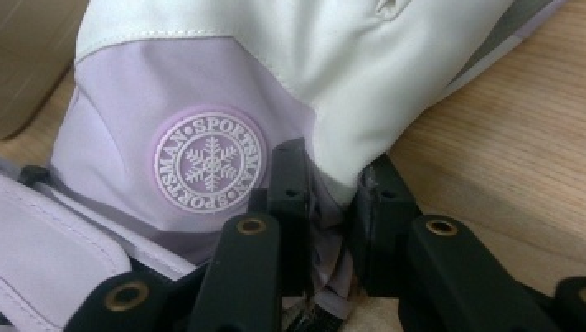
[INFO] the snowflake badge at (x=210, y=161) camera distance: 9 centimetres
[INFO] the point at (x=222, y=166) camera distance: 9 centimetres
[INFO] the point at (x=481, y=169) camera distance: 11 centimetres
[INFO] the point at (x=108, y=175) camera distance: 9 centimetres
[INFO] the point at (x=103, y=286) camera distance: 6 centimetres
[INFO] the point at (x=47, y=230) camera distance: 9 centimetres
[INFO] the point at (x=357, y=301)/the point at (x=14, y=141) farther from lens: the point at (x=14, y=141)
